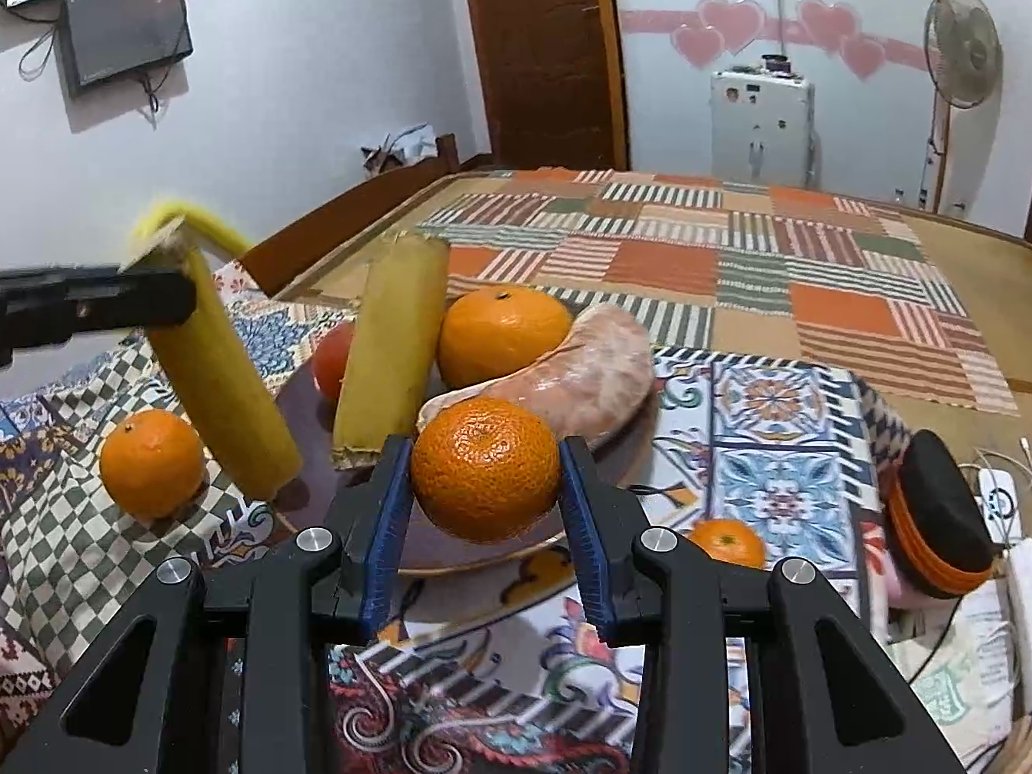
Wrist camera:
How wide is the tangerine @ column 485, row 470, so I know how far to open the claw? roughly 3.5 cm
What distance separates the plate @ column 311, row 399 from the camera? I'd estimate 25.3 cm.
